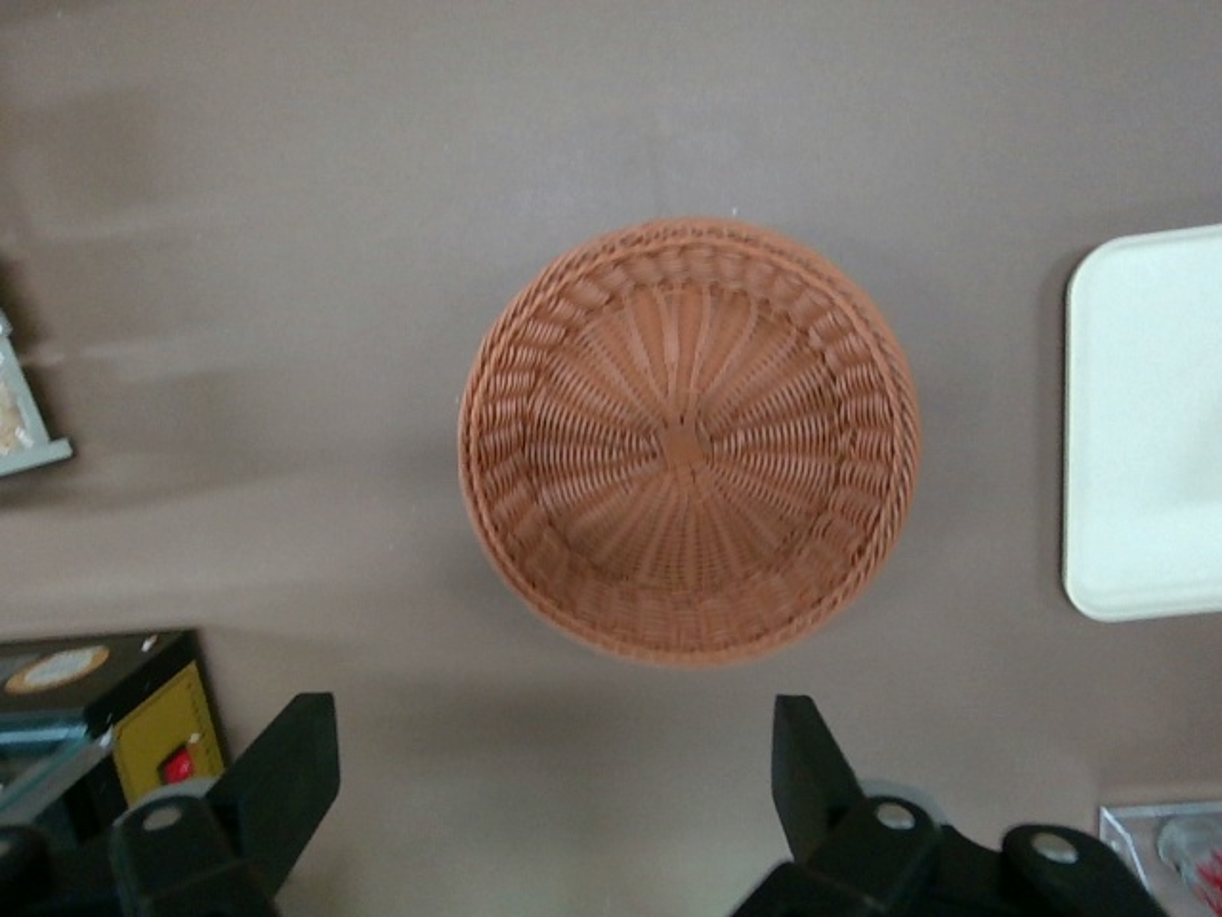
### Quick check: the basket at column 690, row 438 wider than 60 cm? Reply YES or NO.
NO

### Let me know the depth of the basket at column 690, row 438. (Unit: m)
0.511 m

